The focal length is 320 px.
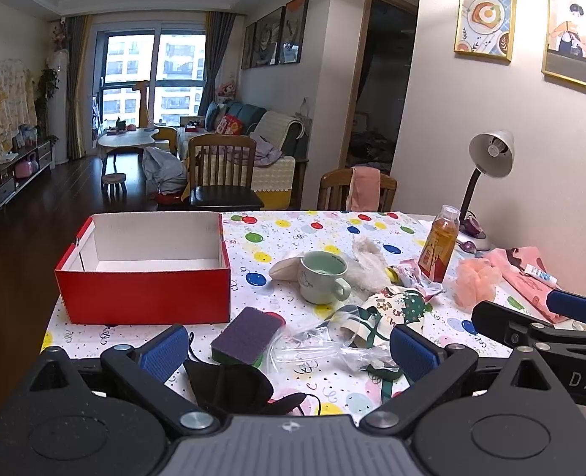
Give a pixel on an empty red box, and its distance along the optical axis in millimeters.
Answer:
(145, 295), 422 millimeters

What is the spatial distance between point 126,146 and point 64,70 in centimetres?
216.4

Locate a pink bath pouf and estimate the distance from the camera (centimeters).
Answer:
[477,285], 58.5 centimeters

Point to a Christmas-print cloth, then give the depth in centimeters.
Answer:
[394, 304], 51.8 centimeters

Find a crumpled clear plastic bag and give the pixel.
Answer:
(314, 350)

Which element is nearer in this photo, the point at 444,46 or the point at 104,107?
the point at 444,46

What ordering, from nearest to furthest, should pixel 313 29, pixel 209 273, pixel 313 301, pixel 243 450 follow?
pixel 243 450 → pixel 209 273 → pixel 313 301 → pixel 313 29

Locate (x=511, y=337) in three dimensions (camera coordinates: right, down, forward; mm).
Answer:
(111, 49, 126)

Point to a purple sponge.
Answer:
(249,335)

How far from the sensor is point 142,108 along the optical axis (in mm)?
4116

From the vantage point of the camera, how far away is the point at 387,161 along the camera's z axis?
145.51 inches

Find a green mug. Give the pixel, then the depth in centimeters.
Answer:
(323, 276), 52.7 centimeters

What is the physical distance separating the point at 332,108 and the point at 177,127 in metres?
3.037

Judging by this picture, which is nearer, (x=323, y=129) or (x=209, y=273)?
(x=209, y=273)

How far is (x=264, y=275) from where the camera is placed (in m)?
0.632

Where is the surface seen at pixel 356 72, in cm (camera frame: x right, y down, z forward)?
(50.7, -132.2, 223.6)

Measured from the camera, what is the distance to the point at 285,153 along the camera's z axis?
2.357 metres

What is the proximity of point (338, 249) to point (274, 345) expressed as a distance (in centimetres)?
37.2

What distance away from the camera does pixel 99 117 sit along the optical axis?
422.2 centimetres

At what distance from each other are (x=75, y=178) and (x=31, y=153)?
2.316ft

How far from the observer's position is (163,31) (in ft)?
12.865

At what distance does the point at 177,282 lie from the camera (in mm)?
426

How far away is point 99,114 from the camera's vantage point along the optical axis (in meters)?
4.196
